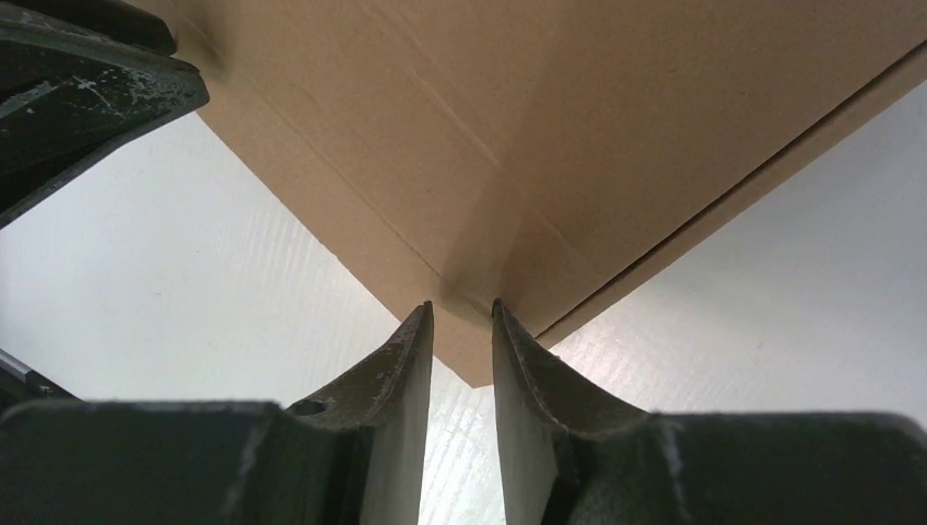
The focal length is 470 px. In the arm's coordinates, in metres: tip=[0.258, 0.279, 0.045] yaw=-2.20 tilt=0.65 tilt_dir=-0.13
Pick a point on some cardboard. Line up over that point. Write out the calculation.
Cardboard: at (509, 147)
Where the gripper would land: (472, 304)
Offset right in the picture ≈ 0.012 m
Offset up in the picture ≈ 0.052 m
Picture right, in the arm's axes = (cos(yaw), sin(yaw)) = (cos(-2.20), sin(-2.20)) = (-0.589, -0.808)
Picture up, in the arm's axes = (-sin(yaw), cos(yaw)) = (0.808, -0.589)
Move = offset right · picture right + offset up · picture up = 0.012 · (-0.589, -0.808) + 0.052 · (0.808, -0.589) = (0.035, -0.040) m
Target = tip + move = (0.258, 0.279) + (0.035, -0.040) = (0.293, 0.239) m
Length of the move = √(0.035² + (-0.040)²) = 0.053 m
Already lined up (within 0.02 m)? 0.053 ≥ 0.02, so no
